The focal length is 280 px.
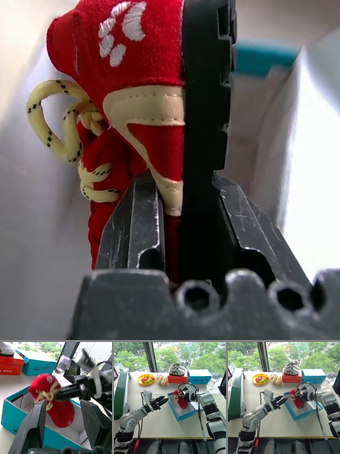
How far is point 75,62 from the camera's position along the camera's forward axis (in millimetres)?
79

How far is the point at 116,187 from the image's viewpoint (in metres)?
0.103

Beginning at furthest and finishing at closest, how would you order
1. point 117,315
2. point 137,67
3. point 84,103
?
point 84,103
point 137,67
point 117,315

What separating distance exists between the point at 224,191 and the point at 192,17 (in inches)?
1.72

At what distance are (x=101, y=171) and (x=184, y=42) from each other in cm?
5.5

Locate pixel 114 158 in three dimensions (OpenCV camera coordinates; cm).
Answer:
(-2.0, -0.4, 10.0)

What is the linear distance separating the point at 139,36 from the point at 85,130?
2.04 inches

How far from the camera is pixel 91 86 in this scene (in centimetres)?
7.6

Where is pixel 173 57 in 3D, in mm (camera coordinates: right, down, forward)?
(1, -26, 63)

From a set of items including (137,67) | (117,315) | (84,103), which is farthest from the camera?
(84,103)

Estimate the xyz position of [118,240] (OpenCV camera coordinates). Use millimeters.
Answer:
(-11, 16, 62)

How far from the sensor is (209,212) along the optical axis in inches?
2.84

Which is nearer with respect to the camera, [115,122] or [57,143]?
[115,122]

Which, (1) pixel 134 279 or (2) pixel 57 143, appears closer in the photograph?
(1) pixel 134 279

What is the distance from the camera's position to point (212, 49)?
0.063m

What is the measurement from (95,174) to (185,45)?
0.057m

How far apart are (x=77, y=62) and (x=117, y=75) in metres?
0.019

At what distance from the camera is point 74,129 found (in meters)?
0.104

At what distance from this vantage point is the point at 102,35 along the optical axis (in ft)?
0.230

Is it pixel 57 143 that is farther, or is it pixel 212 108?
pixel 57 143

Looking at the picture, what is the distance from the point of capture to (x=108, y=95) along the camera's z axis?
0.232 ft

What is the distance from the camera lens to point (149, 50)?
0.208 feet
